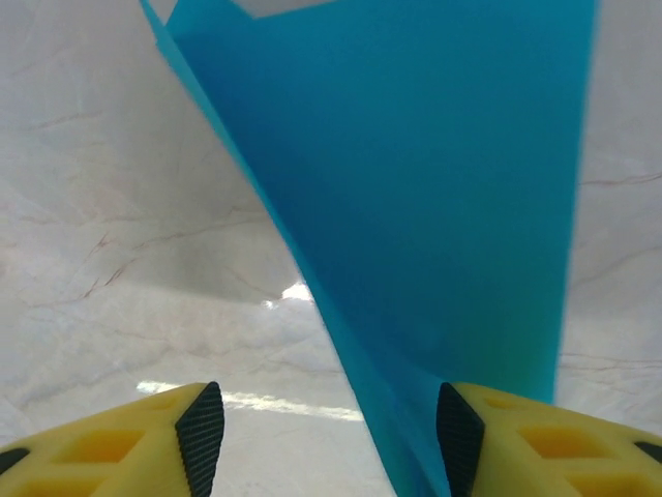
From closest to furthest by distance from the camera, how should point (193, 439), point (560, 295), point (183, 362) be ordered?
point (193, 439) < point (560, 295) < point (183, 362)

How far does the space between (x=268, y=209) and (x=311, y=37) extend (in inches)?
1.56

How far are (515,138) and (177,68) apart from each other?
0.248 feet

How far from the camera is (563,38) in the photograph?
8.0cm

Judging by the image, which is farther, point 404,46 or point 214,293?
point 214,293

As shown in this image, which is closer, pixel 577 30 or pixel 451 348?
pixel 577 30

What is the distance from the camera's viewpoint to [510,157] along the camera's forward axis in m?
0.090

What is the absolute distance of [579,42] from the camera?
80mm

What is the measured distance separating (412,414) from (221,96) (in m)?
0.103

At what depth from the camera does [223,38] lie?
0.085 meters

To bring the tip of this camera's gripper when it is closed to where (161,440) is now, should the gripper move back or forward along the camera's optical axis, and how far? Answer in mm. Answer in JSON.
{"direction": "back", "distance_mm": 28}

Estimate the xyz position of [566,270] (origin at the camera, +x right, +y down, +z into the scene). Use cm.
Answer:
(6.0, 0.5, 10.0)

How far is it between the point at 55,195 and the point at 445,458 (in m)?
0.114

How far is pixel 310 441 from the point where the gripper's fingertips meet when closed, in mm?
50

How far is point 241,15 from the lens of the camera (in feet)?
0.272

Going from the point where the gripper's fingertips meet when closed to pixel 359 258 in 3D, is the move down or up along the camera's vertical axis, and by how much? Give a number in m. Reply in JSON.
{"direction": "up", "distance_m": 0.033}

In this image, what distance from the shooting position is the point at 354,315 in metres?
0.111

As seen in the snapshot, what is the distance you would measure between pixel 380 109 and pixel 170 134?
0.160 ft

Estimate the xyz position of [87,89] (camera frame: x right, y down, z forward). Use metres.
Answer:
(-0.054, -0.037, 0.092)

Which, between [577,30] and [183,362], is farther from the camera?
[183,362]

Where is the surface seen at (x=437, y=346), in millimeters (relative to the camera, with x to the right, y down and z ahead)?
(31, 27, 113)

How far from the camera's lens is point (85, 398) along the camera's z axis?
0.135 meters

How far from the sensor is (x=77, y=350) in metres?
0.126

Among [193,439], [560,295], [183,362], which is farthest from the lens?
[183,362]

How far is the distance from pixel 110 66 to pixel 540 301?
0.118 metres

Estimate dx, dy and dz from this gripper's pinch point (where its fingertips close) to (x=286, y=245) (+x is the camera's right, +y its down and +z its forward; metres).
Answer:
(-0.011, -0.036, 0.012)

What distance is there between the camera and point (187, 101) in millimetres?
91
